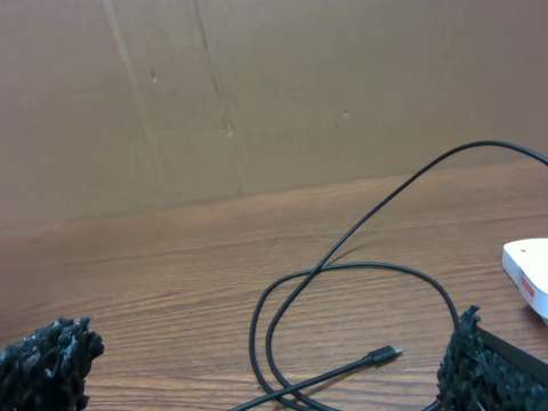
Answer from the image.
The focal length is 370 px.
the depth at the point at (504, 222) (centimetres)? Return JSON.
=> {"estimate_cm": 43.2}
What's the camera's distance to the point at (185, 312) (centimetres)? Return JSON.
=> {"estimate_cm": 40.4}
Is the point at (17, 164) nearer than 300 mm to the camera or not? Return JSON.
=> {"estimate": false}
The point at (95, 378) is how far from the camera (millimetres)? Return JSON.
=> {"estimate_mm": 343}
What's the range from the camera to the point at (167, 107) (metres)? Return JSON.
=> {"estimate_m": 0.611}
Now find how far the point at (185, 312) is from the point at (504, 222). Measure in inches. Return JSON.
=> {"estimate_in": 14.9}
